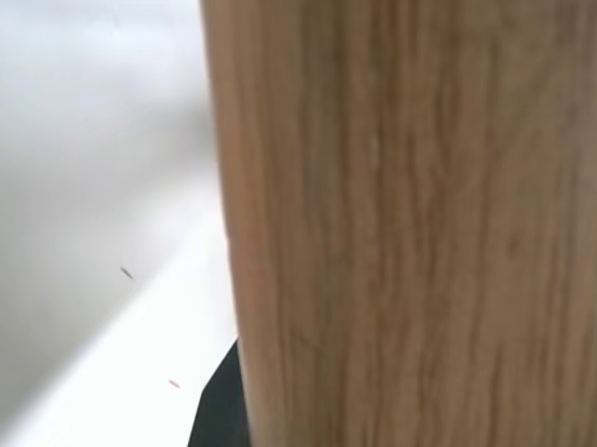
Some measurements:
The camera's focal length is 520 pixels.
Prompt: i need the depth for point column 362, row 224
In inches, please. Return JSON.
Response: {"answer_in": 2.0}

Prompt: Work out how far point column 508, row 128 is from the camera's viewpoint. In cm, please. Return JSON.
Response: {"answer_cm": 4.7}

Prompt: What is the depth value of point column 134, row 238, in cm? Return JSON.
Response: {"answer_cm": 23.3}

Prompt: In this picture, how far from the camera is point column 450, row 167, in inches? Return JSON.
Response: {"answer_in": 1.9}

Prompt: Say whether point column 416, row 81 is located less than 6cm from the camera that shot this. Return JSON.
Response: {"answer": true}

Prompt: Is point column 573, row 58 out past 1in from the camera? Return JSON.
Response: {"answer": true}

